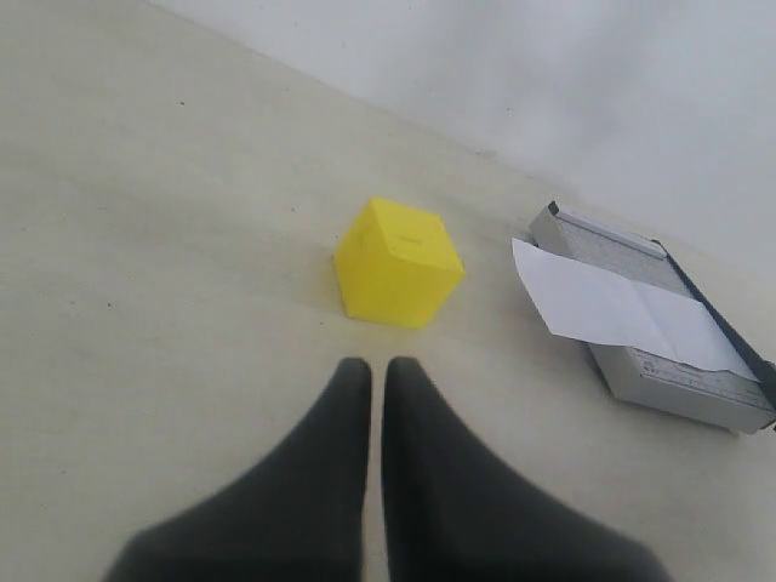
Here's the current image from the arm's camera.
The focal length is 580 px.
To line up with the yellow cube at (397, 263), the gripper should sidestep right.
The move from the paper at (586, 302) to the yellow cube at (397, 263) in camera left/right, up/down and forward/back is 0.17 m left, 0.03 m up and 0.14 m back.
